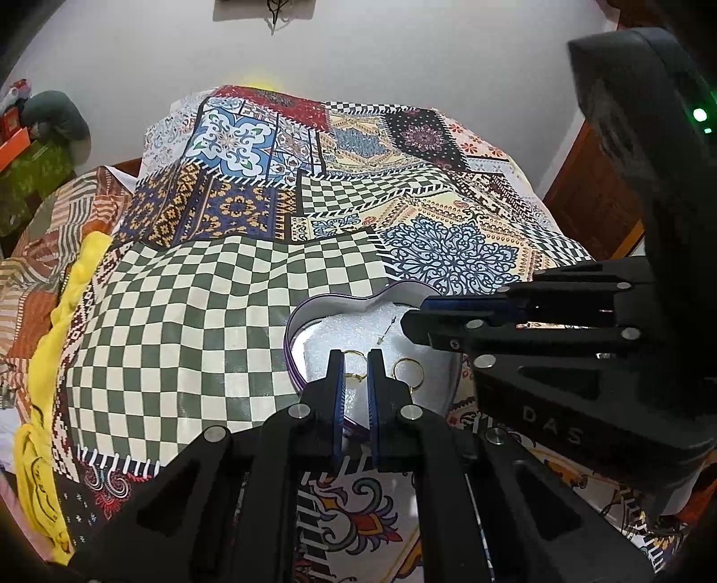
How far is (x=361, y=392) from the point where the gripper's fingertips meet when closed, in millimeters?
20

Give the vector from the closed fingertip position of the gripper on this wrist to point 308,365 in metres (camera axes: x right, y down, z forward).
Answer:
(-0.027, 0.006, 0.013)

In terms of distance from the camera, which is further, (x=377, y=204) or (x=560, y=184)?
(x=560, y=184)

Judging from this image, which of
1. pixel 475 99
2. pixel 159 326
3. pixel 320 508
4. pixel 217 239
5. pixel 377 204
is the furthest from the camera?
pixel 475 99

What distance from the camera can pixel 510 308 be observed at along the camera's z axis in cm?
11.2

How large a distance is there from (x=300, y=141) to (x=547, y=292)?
1.392ft

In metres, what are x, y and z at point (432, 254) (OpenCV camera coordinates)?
(0.062, -0.029, 0.225)

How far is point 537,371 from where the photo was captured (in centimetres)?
6.6

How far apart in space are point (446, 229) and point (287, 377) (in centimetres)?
20.0

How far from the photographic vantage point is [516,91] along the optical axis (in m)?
1.108

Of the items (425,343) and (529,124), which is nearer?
(425,343)

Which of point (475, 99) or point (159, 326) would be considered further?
point (475, 99)

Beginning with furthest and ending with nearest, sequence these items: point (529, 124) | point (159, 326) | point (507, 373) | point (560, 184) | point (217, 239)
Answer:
1. point (560, 184)
2. point (529, 124)
3. point (217, 239)
4. point (159, 326)
5. point (507, 373)

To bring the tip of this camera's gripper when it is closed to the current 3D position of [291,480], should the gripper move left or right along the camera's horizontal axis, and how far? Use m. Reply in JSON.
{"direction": "left", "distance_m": 0.017}

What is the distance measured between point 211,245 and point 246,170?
15.5 cm

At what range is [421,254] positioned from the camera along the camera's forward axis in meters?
0.222

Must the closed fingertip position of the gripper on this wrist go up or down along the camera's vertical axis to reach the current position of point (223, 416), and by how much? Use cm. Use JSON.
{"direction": "down", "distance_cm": 3.7}

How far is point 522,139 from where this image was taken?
140.6 cm

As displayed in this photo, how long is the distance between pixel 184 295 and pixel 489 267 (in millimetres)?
243

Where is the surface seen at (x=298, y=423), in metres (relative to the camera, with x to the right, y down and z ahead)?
(-0.018, 0.039, 0.073)

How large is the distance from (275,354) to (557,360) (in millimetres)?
148

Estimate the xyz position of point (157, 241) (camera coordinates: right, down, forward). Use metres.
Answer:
(-0.193, -0.045, 0.208)

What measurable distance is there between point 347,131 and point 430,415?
57.7cm

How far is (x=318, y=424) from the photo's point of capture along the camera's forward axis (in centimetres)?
7.5

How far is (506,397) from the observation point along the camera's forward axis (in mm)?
65

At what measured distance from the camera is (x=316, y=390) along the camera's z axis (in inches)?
3.62

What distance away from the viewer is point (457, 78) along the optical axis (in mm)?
1041
